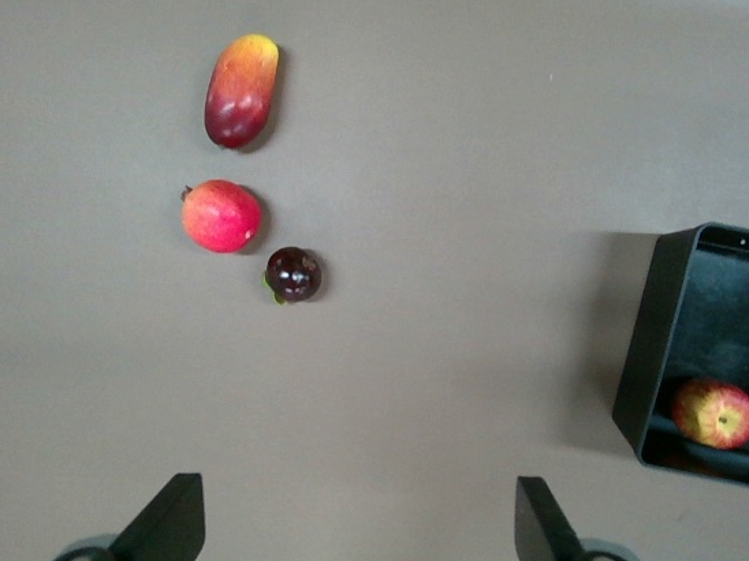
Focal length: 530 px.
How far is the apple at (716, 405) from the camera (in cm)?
56.3
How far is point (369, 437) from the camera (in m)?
0.63
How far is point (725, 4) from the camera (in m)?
0.55
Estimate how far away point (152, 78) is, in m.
0.59
